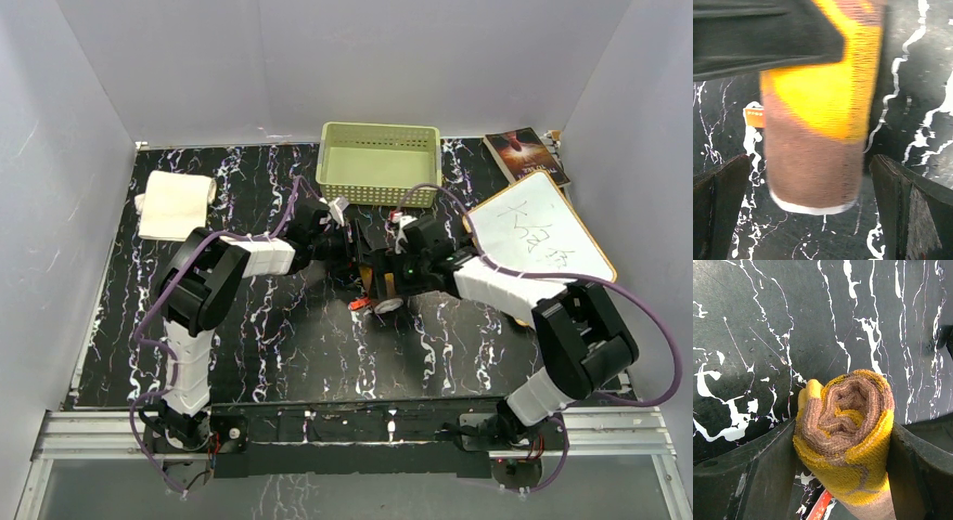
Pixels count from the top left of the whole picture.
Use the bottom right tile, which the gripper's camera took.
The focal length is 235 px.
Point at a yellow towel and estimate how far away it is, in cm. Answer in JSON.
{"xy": [847, 433], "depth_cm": 12.4}
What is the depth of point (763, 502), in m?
0.09
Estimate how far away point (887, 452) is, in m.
0.12
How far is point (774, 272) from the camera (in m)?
0.12
